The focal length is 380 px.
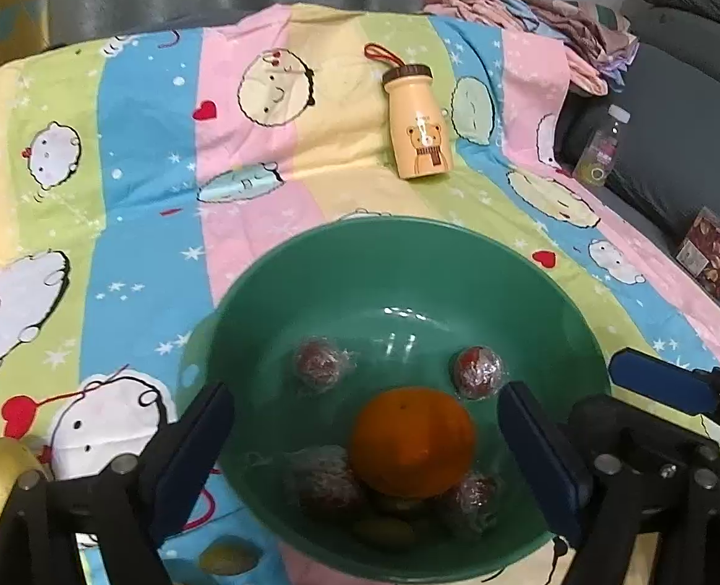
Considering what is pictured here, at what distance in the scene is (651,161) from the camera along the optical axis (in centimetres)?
49.1

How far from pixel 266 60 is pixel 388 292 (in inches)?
11.88

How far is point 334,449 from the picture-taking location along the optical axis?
0.605ft

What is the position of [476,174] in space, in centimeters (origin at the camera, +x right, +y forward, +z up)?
(16.1, 49.0, 16.3)

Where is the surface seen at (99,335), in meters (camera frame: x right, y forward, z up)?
(-0.208, 0.250, -0.035)

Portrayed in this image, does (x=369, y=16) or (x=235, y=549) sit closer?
(x=235, y=549)

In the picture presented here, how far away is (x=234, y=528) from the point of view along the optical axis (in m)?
0.170

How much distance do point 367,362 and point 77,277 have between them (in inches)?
11.17

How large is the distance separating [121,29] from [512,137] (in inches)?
31.74

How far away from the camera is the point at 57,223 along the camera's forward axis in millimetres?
337

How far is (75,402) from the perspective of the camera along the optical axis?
206 mm

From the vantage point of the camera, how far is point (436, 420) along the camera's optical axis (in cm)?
17.1

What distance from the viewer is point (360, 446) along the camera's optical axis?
0.560ft

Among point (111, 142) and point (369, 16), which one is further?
point (369, 16)

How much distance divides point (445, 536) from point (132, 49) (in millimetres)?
542

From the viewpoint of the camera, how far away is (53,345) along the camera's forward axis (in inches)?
9.22

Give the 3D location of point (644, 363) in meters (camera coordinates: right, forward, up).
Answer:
(0.130, 0.135, -0.034)

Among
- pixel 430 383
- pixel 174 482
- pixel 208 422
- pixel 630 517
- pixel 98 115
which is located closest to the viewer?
pixel 630 517

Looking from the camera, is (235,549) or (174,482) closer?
(174,482)

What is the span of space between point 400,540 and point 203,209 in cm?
35.8

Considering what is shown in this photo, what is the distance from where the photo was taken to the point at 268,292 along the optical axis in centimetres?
21.3

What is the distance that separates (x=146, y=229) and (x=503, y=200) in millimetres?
420

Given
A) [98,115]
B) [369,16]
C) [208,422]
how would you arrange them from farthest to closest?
1. [369,16]
2. [98,115]
3. [208,422]
